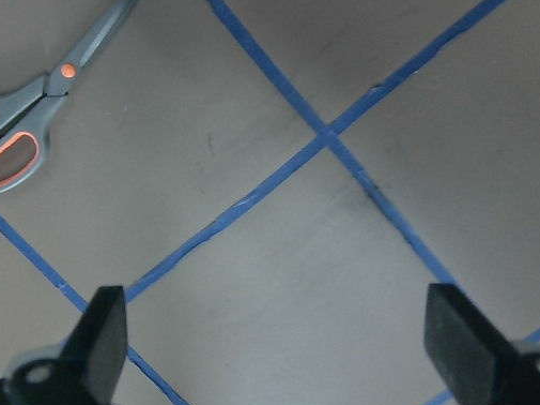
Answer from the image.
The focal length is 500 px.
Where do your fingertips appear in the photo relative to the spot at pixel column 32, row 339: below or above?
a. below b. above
b.
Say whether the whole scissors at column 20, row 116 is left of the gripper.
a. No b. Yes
b.
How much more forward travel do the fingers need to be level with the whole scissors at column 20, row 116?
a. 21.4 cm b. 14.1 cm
a.
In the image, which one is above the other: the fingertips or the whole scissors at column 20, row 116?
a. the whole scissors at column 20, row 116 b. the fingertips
a.
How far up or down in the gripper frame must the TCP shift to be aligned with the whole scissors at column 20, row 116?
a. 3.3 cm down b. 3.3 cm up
b.
